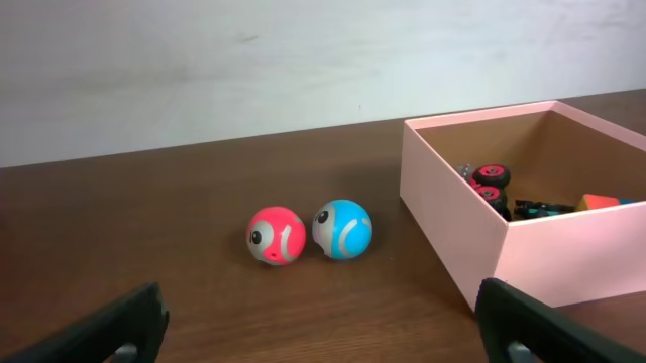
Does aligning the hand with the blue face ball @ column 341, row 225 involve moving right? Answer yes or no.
yes
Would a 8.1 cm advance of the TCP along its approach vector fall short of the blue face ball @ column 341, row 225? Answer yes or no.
yes
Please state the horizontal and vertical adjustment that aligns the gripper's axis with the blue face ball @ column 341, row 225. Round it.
right by 2 cm and down by 10 cm
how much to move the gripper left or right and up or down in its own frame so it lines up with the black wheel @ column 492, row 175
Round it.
right by 17 cm and down by 7 cm
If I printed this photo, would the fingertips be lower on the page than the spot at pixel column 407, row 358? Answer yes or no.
no
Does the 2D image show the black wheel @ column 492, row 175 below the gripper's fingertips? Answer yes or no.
no
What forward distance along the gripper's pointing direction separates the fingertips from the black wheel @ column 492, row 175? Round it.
~22 cm
